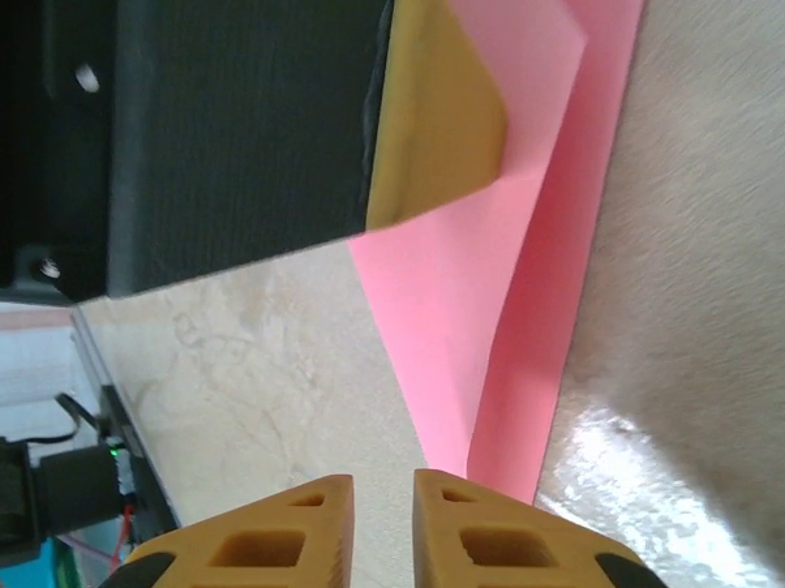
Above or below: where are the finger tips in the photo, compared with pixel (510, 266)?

below

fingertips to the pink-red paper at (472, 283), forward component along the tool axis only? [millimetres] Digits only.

52

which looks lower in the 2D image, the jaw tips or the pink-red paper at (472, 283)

the jaw tips

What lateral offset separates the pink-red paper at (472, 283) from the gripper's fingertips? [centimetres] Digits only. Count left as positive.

-2.2

